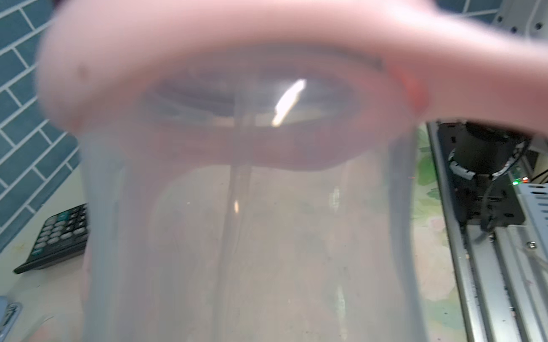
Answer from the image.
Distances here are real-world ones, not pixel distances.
The distance separating the point at <19, 167> and the point at <494, 165> is roughly 31.4 in.
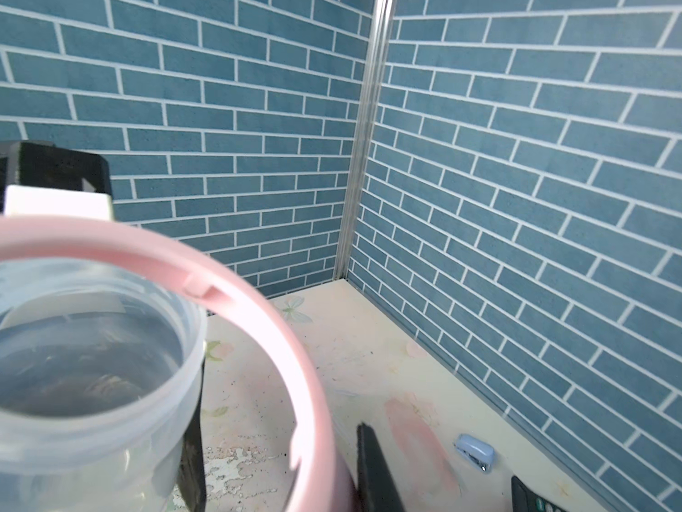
The distance separating the point at <590, 496> and the point at <491, 56> is roughly 29.1 in.
